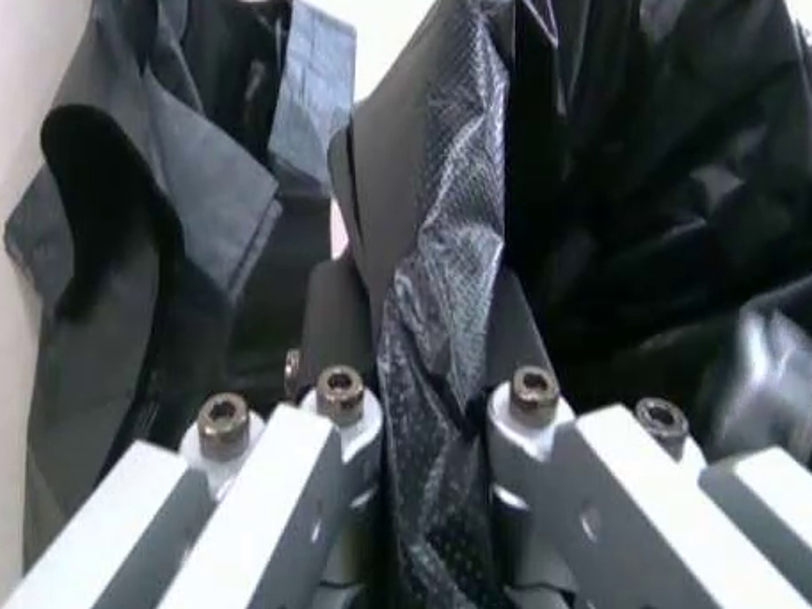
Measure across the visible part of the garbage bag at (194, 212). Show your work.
Real span ≈ 19.2 cm
Opposite edges: (32, 183), (327, 236)
Apparent span = √((327 - 32)² + (236 - 183)²) = 300 px
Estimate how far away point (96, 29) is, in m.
0.34
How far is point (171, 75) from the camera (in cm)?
36.2
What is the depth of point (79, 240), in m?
0.33
